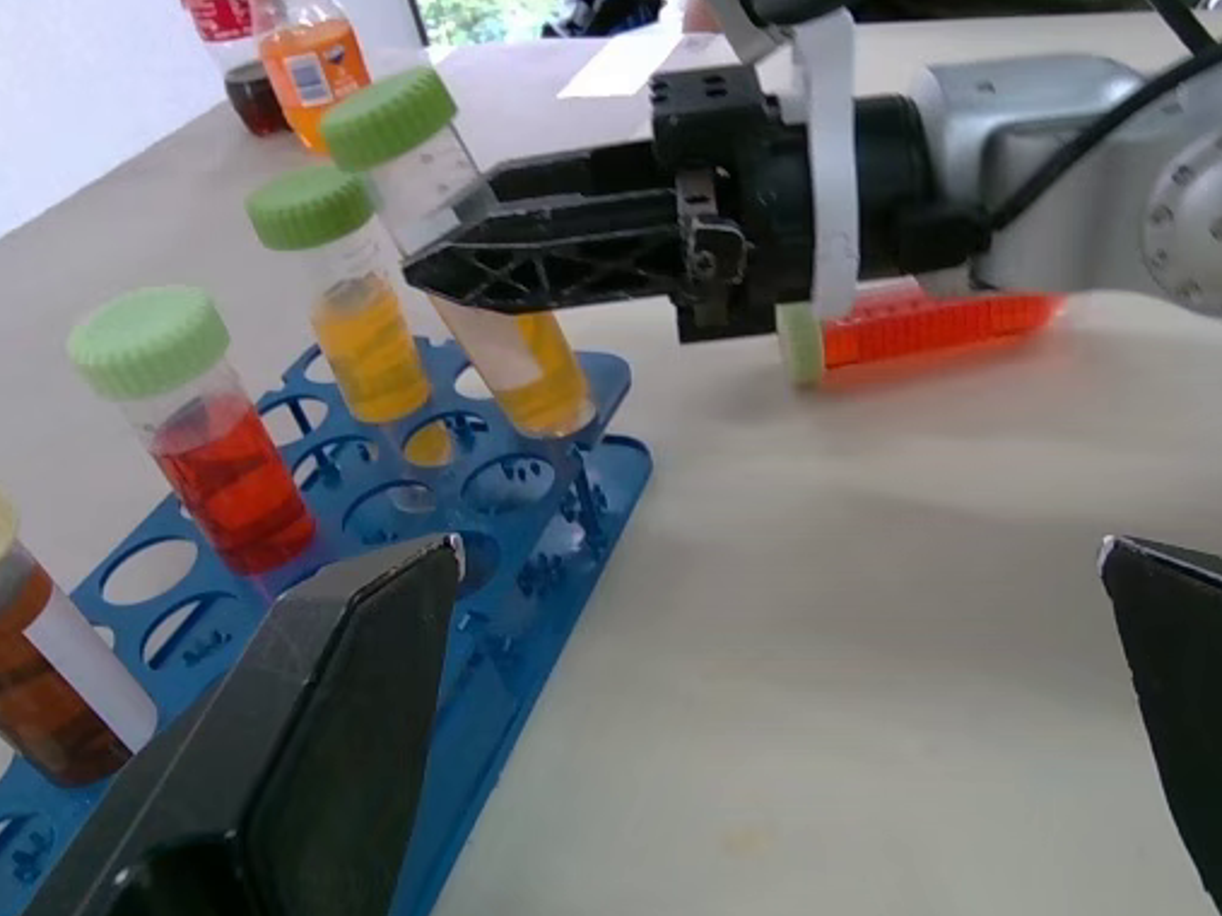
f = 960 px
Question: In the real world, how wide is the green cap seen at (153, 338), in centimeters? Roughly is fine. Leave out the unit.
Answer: 3

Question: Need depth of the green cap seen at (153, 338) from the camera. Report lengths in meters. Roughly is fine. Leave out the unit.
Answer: 0.23

